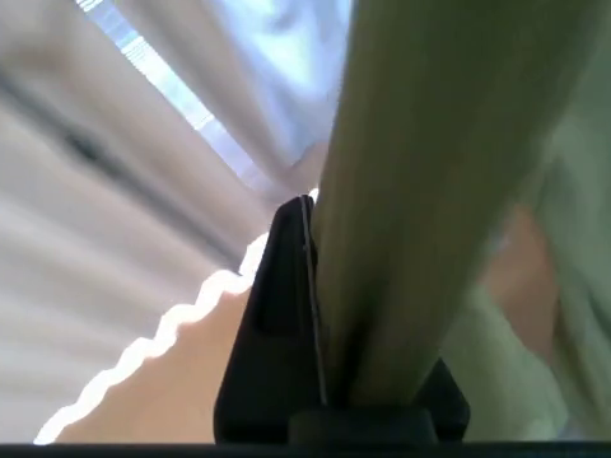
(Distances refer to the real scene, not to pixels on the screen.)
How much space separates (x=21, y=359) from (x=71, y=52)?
2.809ft

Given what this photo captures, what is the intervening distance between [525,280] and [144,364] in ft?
3.835

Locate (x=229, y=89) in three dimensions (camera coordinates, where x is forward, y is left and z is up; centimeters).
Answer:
(91.4, 17.1, 30.8)

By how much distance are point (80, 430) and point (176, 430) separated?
0.393m

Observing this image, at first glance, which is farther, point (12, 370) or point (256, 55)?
point (12, 370)

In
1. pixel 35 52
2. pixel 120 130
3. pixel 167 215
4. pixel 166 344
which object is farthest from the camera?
pixel 166 344

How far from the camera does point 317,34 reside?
24.78 inches

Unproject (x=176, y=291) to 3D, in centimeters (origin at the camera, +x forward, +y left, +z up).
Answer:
(127.2, 40.6, -19.6)

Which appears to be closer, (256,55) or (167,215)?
(256,55)

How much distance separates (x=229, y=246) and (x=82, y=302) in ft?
1.417

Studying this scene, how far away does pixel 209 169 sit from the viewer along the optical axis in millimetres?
1032

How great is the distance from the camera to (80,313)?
111.0cm

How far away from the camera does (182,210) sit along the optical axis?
3.480 feet

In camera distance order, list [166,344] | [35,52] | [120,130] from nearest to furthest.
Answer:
[35,52] < [120,130] < [166,344]

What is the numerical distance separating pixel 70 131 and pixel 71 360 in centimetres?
77.2

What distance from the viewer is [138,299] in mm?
1197

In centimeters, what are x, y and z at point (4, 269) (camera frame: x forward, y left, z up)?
(89.6, 68.2, -9.1)

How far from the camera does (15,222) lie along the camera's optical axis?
0.843 meters

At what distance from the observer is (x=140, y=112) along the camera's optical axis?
2.783 ft

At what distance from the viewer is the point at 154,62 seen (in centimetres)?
77.1

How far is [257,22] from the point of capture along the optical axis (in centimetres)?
63.7

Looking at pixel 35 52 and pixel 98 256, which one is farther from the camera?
pixel 98 256

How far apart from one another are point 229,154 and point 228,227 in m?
0.257
